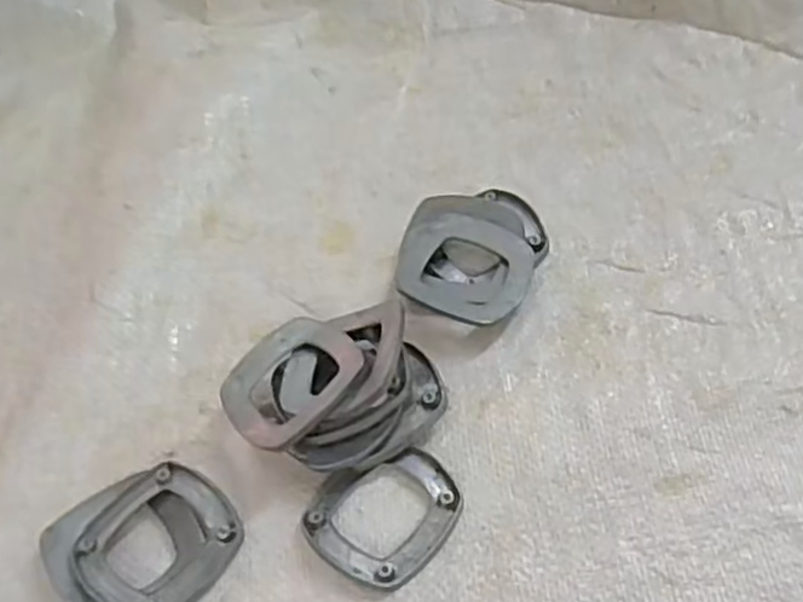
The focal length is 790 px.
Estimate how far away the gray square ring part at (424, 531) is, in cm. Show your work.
Endpoints: (331, 566), (437, 460)
Real size ≈ 6.4 cm
Size in pixels = √((437 - 331)² + (566 - 460)²) = 150 px
Depth = focal length × real size / size in pixels = 790 × 6.4 / 150 = 33.7 cm
